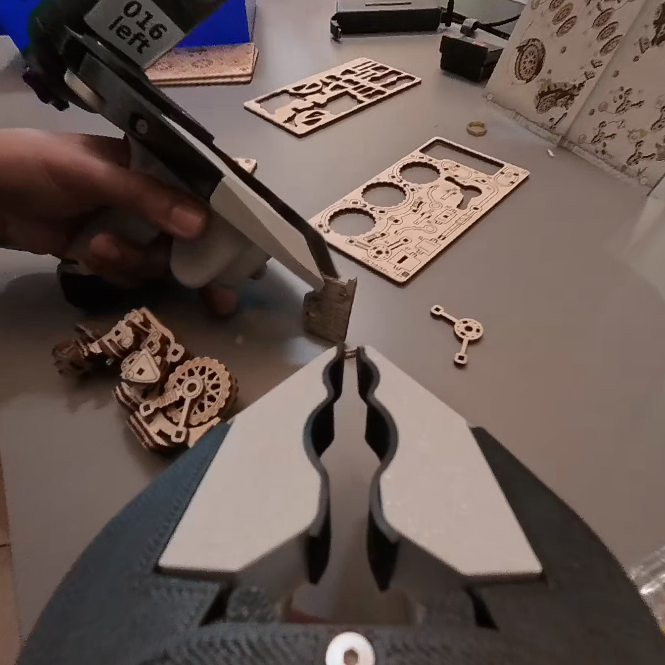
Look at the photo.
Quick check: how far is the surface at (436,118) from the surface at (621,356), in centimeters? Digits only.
28.9
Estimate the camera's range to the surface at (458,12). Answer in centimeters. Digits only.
59.2
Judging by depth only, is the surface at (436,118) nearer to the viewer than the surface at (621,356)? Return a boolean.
false
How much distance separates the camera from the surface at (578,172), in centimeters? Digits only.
32.5
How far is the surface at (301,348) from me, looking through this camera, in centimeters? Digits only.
22.6
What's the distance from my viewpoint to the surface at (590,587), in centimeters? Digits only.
5.5
